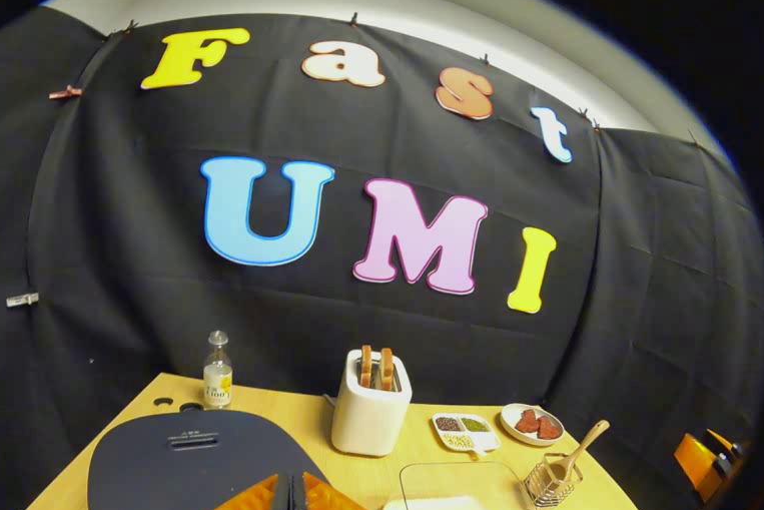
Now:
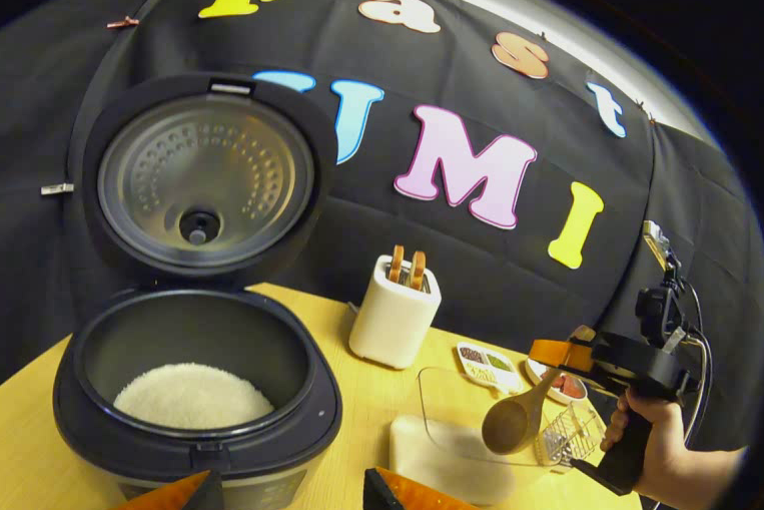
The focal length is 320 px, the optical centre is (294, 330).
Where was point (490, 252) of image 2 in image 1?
[452, 320]
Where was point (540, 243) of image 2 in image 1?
[499, 298]
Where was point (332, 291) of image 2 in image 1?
[307, 381]
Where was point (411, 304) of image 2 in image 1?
[384, 404]
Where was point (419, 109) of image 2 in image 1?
[370, 185]
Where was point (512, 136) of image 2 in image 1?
[462, 196]
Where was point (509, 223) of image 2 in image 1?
[467, 288]
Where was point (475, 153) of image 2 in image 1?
[427, 223]
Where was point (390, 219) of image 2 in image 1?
[352, 308]
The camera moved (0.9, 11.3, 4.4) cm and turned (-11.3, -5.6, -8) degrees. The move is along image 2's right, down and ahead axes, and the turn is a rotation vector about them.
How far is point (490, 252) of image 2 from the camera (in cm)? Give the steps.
In image 1: (452, 320)
Lens distortion: too large to triangulate
Depth by eye ≈ 71.8 cm
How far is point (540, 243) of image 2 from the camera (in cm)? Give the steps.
In image 1: (499, 298)
Lens distortion: too large to triangulate
Depth by eye ≈ 67.6 cm
